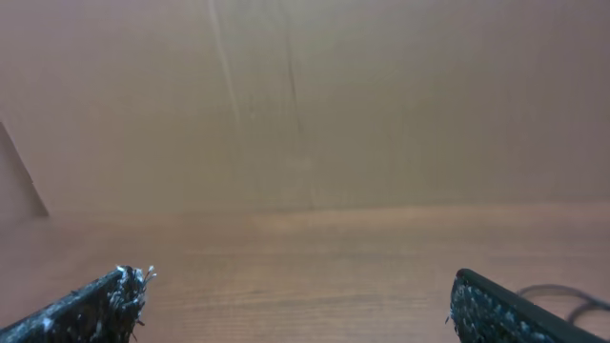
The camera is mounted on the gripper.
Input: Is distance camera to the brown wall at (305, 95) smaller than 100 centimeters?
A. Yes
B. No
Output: A.
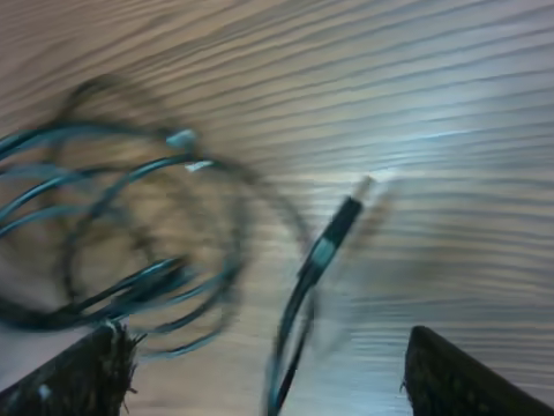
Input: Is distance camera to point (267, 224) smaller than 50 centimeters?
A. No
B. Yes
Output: B.
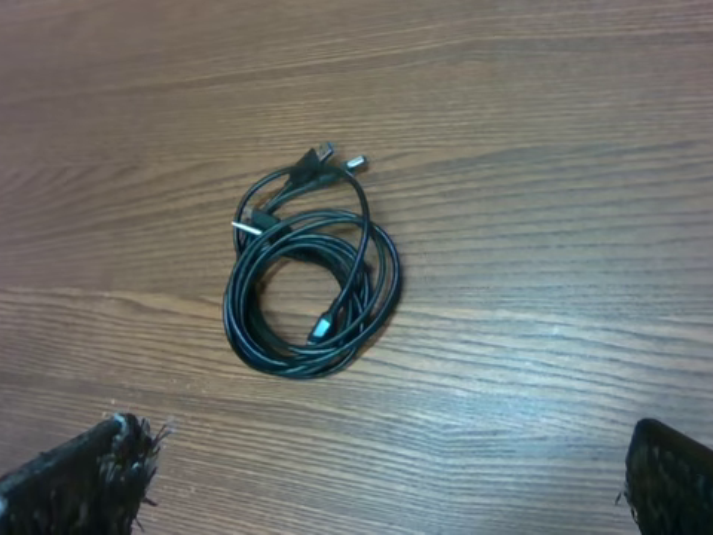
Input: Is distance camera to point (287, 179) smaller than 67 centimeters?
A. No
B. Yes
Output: B.
